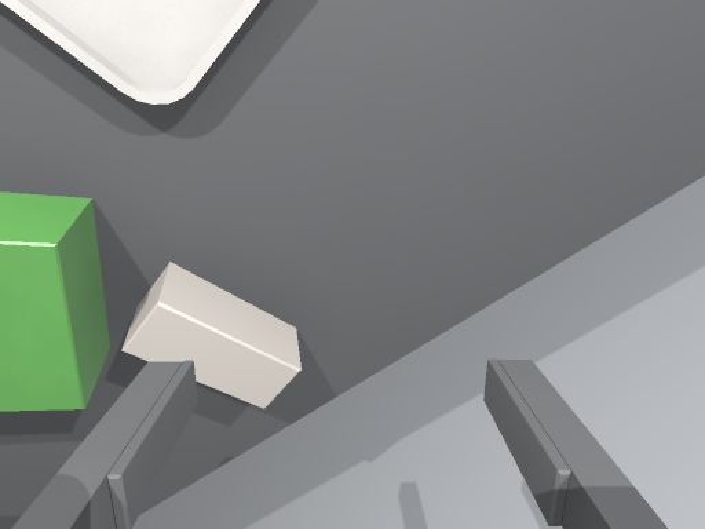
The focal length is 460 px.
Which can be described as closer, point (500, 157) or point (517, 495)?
point (500, 157)

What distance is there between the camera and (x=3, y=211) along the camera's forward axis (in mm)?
180

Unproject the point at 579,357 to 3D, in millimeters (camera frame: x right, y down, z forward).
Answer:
(246, 101, 497)

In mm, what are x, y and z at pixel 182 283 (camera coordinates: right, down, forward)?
(-81, 9, 217)

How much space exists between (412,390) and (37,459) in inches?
16.31

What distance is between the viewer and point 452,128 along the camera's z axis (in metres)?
0.216

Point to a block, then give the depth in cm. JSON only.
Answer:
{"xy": [215, 336], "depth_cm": 20.9}

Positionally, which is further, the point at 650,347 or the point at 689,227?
the point at 689,227

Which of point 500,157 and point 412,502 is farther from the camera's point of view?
point 412,502

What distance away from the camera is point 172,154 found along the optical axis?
0.199m

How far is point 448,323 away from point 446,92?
5.30 inches

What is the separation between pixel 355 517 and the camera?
0.509m

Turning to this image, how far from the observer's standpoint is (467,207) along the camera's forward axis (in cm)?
24.0

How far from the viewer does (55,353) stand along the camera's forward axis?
18.8 centimetres

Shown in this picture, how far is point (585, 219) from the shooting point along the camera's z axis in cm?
25.8

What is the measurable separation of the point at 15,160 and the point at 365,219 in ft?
0.503

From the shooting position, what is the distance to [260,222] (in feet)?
0.731

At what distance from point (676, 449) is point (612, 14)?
1.201 feet
